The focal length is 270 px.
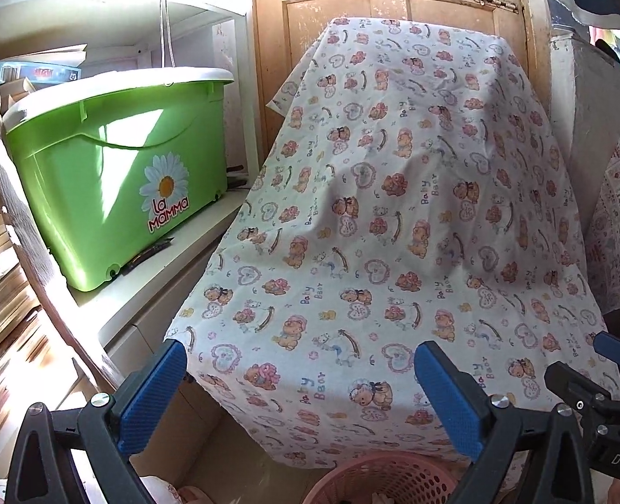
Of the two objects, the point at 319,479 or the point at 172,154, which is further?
the point at 319,479

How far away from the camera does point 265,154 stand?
58.6 centimetres

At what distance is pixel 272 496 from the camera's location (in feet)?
1.310

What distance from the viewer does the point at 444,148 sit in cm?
30.6

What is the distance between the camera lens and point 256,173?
58.9 cm

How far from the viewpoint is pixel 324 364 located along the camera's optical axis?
0.238 metres

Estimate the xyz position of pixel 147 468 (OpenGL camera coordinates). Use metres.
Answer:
(-0.281, -0.377, -0.298)

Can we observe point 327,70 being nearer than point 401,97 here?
No

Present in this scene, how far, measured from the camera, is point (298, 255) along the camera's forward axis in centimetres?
37.4

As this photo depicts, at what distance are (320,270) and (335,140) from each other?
0.200 metres

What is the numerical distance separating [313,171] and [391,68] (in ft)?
0.749

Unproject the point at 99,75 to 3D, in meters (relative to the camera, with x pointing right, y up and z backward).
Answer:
(-0.253, 0.221, -0.204)

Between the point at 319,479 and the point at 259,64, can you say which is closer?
the point at 319,479

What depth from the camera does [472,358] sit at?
22.7 cm

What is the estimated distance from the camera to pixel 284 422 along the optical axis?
28.4cm

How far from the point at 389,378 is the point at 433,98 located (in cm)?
38.5

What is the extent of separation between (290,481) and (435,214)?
0.584 metres

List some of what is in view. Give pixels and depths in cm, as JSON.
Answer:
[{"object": "green tub", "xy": [113, 175], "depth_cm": 28.1}, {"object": "bear-print cloth", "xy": [389, 211], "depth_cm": 35.0}, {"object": "pink basket", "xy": [323, 496], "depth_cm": 29.5}, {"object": "white shelf", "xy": [158, 277], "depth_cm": 34.0}]
